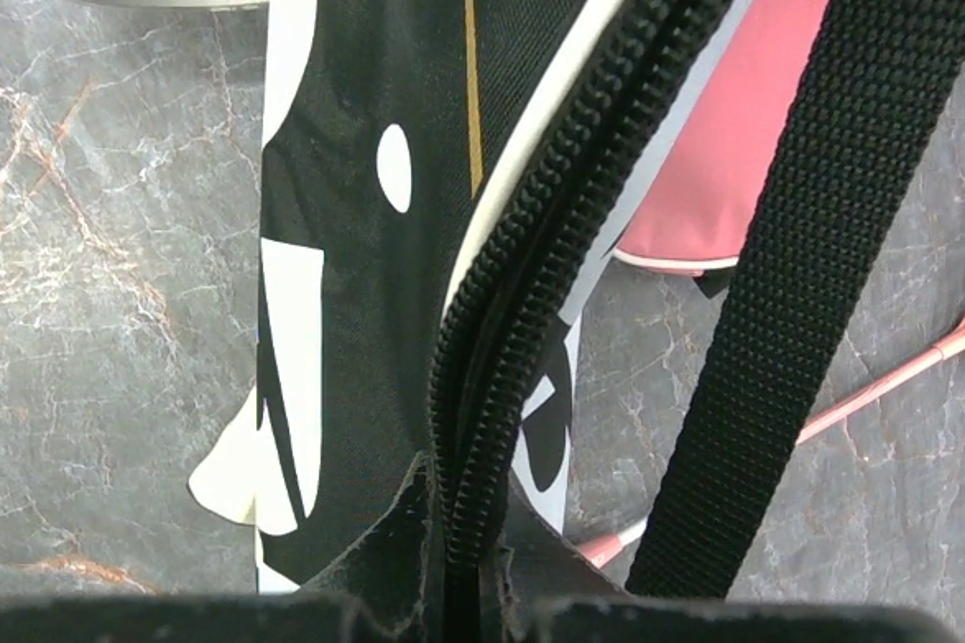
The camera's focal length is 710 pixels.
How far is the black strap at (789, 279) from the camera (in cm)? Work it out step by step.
Real size ≈ 1.4 cm
Edges: (741, 259), (851, 306)
Size in pixels = sqrt((851 - 741)^2 + (306 - 259)^2) = 120 px
Depth = focal length * real size / size in pixels = 710 * 1.4 / 120 = 8.3 cm
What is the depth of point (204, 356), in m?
0.257
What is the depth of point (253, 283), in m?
0.253
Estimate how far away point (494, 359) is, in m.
0.085
